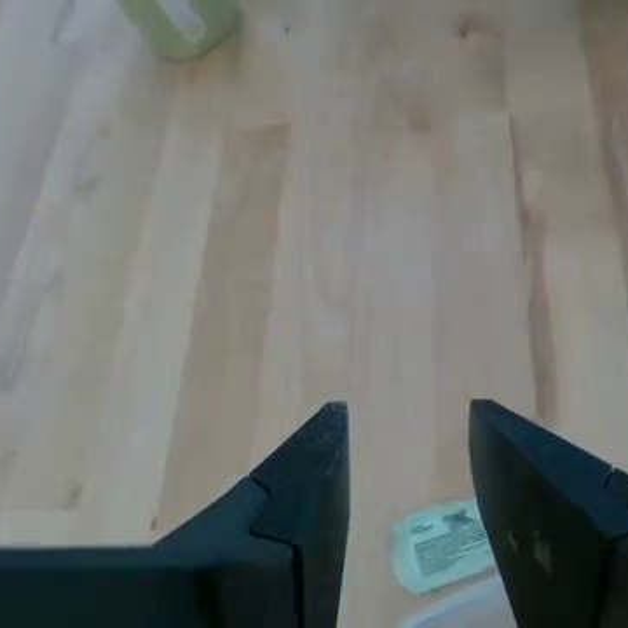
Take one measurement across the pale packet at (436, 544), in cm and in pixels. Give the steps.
Physical span: about 3.1 cm
Endpoints: (425, 508), (449, 582)
Span in the image = sqrt((449 - 425)^2 + (582 - 508)^2) = 78 px
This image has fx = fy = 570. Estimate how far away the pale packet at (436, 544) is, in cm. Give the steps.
Depth = focal length * physical span / span in the image = 570 * 3.1 / 78 = 22.7 cm
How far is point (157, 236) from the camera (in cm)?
35.8
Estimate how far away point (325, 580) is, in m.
0.076
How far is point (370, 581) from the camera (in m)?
0.243
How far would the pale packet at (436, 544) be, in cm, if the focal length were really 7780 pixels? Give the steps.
Depth = focal length * physical span / span in the image = 7780 * 3.1 / 78 = 309.2 cm
